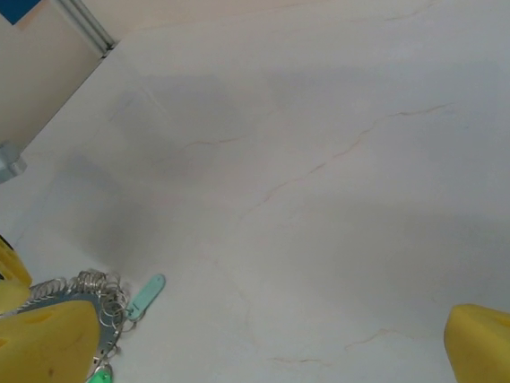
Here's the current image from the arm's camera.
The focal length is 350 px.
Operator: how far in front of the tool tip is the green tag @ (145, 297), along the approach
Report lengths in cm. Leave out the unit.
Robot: 19
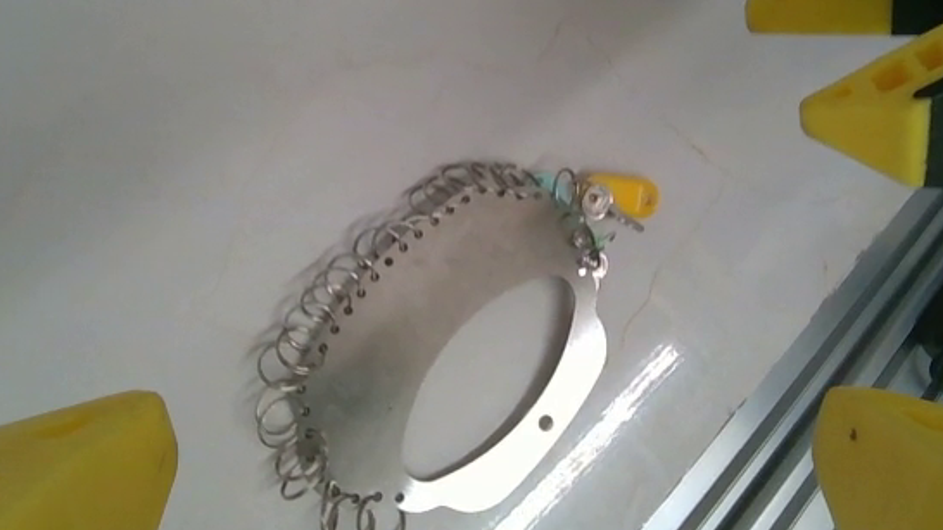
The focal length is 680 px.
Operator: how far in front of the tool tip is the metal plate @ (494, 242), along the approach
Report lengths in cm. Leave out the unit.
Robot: 22
